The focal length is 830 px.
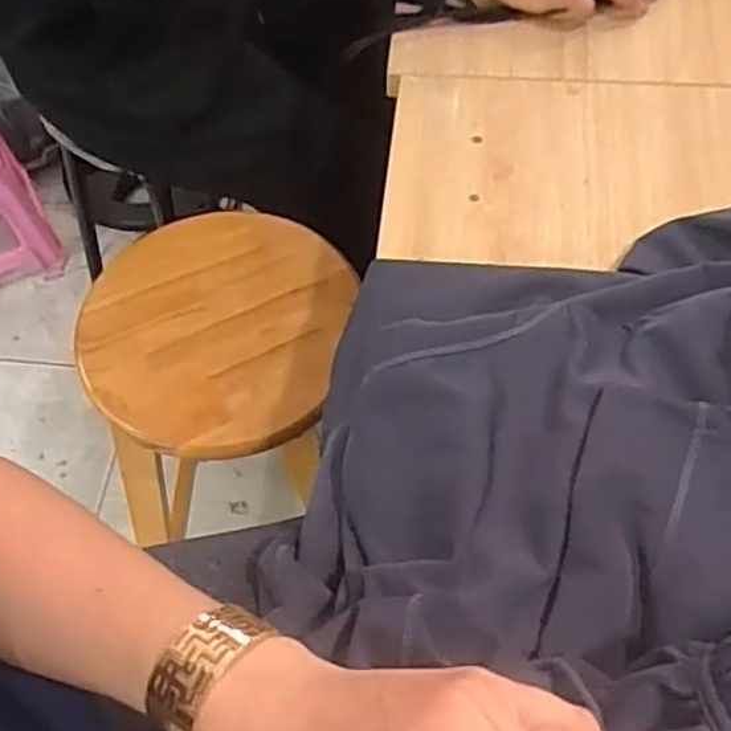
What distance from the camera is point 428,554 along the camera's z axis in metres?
0.455

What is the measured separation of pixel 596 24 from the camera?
77.1 cm

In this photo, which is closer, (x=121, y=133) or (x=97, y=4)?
(x=97, y=4)

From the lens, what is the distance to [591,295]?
576 mm

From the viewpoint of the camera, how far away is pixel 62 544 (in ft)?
1.086

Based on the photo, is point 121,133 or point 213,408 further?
point 121,133

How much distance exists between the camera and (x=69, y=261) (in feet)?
5.242

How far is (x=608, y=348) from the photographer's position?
1.821 feet

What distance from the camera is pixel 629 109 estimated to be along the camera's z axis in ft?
2.359

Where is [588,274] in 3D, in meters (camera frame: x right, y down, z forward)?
(0.155, -0.064, 0.590)

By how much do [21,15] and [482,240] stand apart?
0.553 m

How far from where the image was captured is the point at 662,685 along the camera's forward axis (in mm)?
370

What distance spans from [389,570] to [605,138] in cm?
43.3

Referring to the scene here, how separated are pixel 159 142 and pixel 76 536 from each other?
69.2 centimetres

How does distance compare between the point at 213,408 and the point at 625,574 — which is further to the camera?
the point at 213,408

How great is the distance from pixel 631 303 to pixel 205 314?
413 millimetres

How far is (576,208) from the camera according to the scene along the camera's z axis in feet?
2.145

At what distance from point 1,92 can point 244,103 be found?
2.896ft

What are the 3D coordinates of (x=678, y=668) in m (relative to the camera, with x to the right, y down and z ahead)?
(0.135, 0.131, 0.369)

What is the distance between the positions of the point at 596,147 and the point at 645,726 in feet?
1.538

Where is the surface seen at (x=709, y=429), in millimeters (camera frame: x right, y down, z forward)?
(197, 37, 489)

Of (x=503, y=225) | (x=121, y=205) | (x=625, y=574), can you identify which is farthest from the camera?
(x=121, y=205)

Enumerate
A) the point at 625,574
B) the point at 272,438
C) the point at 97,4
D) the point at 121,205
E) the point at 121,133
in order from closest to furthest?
the point at 625,574 → the point at 272,438 → the point at 97,4 → the point at 121,133 → the point at 121,205
